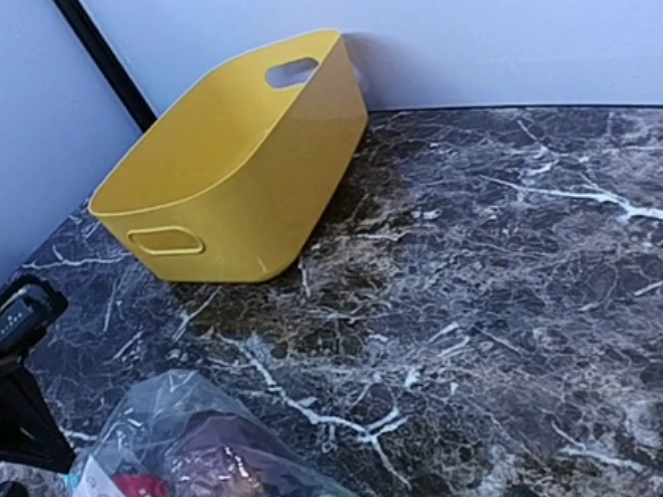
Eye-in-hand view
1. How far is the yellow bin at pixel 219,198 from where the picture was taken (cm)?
41.6
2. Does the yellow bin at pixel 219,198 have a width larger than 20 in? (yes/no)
no
